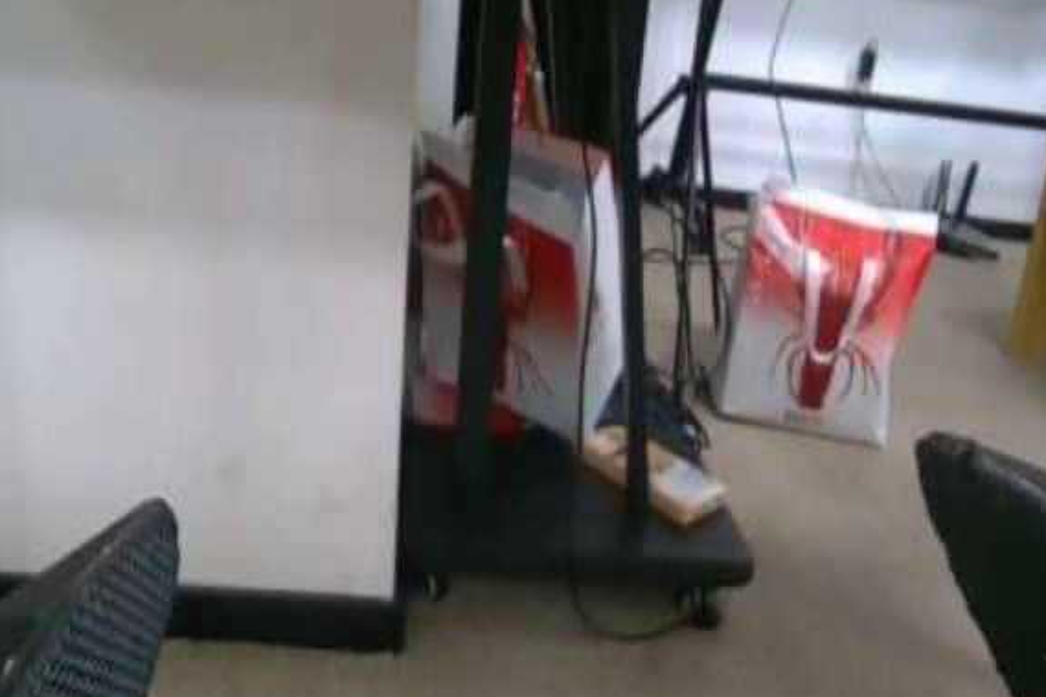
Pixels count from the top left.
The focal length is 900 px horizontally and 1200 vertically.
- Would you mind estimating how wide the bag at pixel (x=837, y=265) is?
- Approximately 0.27 m.
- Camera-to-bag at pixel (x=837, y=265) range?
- I'd estimate 1.45 m.
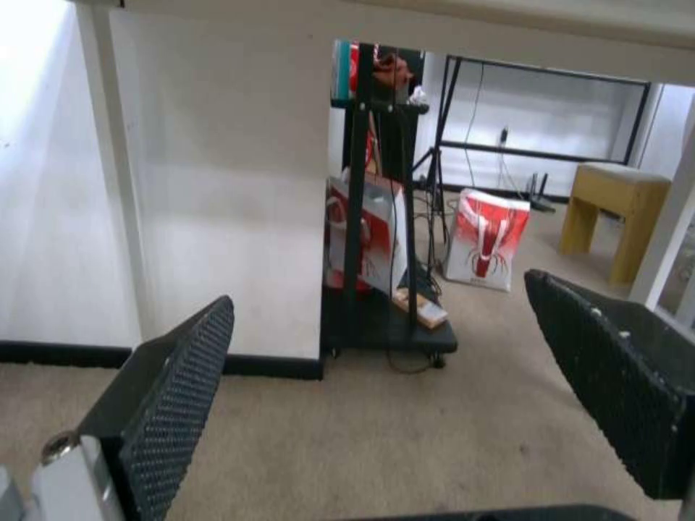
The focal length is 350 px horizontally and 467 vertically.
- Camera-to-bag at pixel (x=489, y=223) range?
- I'd estimate 1.48 m.
